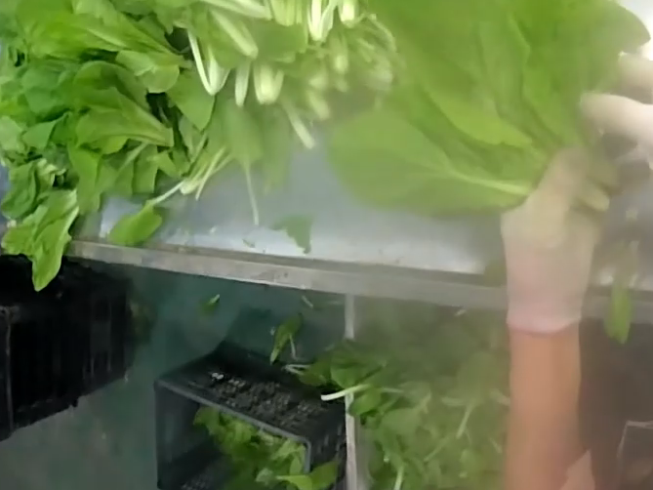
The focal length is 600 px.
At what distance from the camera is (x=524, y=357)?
15.48 inches

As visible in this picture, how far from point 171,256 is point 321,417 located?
2.611 feet

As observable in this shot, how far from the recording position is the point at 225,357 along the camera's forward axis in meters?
1.519

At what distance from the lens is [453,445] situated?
3.492ft

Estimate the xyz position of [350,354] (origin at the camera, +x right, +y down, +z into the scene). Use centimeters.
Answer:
(4.1, 20.5, 112.3)

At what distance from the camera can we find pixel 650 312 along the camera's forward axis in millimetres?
432

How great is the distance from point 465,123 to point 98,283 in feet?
4.857

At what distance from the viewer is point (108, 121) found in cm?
57.7

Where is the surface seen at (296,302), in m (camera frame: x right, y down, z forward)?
(-0.075, 0.140, 1.482)

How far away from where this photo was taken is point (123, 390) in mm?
1725

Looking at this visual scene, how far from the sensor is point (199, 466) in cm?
148.5

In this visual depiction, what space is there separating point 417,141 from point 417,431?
2.857 ft

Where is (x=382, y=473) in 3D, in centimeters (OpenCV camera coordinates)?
(9.7, 46.3, 116.4)

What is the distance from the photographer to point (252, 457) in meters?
1.483

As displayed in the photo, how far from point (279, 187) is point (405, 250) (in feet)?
0.469

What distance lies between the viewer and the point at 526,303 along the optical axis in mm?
379
